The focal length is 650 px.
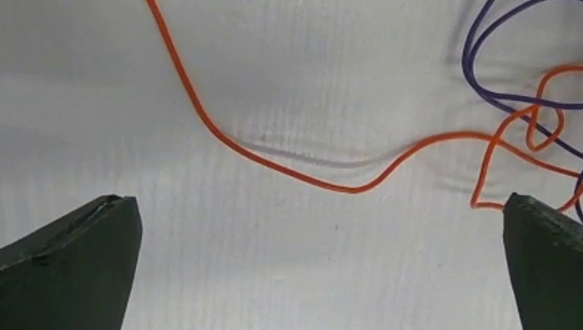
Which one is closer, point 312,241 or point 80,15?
point 80,15

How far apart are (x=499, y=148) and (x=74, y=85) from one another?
0.457ft

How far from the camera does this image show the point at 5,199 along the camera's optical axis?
0.582 ft

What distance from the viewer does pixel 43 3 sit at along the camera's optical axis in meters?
0.161

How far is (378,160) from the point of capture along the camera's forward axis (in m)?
0.207

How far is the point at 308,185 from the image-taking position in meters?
0.203

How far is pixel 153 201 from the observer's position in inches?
7.50

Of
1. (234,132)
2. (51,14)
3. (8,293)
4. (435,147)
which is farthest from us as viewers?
(435,147)

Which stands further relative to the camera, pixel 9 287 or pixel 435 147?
pixel 435 147

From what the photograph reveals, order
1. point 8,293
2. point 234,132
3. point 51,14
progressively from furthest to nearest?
point 234,132
point 51,14
point 8,293

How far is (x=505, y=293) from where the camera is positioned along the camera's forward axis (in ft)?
0.815

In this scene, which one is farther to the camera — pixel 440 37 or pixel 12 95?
pixel 440 37

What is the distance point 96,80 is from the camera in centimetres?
17.2

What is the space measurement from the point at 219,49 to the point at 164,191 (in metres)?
0.045

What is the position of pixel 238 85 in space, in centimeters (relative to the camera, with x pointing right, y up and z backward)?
(-1.5, 2.3, -18.4)

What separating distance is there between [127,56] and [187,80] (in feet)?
0.055

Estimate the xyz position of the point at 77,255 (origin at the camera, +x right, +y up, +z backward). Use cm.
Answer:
(-3.8, -1.6, -11.7)

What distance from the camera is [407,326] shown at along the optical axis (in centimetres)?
23.9

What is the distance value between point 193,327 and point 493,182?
114 millimetres

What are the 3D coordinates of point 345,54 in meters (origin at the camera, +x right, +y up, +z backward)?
(0.016, 0.033, -0.190)

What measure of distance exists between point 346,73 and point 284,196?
4.3 cm

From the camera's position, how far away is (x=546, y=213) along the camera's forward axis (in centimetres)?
12.4

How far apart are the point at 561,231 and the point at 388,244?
110 millimetres
